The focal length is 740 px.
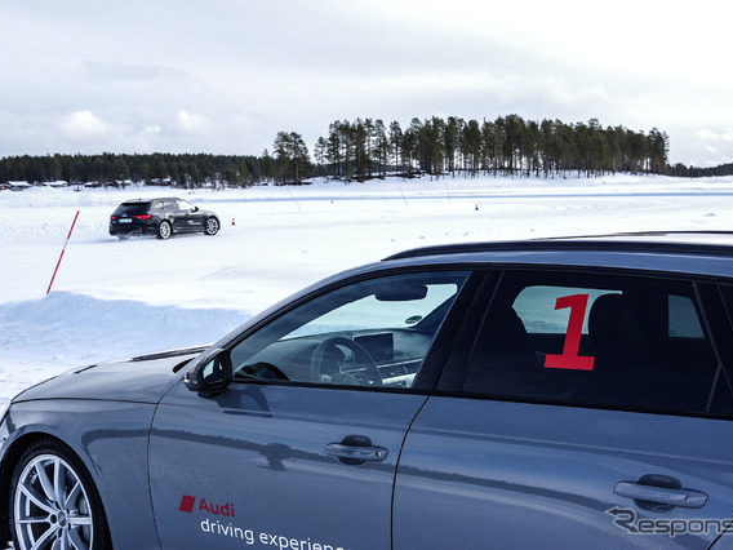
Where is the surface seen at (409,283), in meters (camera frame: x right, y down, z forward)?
(0.17, 0.03, 2.89)

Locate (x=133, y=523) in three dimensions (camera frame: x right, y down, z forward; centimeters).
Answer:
(-100, 106, 318)

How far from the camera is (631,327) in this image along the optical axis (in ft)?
7.74

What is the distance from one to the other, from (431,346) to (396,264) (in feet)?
1.39

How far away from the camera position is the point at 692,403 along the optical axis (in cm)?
209

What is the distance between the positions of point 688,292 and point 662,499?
0.61m

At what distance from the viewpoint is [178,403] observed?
3126 millimetres

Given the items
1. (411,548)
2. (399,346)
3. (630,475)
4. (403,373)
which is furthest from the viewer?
(399,346)

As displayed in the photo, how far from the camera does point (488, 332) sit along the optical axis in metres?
2.52

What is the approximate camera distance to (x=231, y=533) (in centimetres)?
289

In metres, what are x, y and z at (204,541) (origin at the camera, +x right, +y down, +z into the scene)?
(-0.65, 1.07, 2.97)

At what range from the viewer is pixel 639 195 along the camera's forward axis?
209 feet

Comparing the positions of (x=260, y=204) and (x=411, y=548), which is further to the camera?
(x=260, y=204)

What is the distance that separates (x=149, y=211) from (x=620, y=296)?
76.4 ft

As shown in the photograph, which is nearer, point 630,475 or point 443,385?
point 630,475

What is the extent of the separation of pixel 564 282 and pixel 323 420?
0.98 metres

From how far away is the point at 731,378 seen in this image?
6.65 feet

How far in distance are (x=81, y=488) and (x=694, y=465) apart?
2.65 metres

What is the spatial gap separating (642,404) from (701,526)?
0.38 metres

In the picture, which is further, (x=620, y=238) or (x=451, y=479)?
(x=620, y=238)

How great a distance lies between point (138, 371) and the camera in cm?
361

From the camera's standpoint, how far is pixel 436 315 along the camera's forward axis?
11.3 feet

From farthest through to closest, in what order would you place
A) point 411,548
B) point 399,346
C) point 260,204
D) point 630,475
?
point 260,204
point 399,346
point 411,548
point 630,475
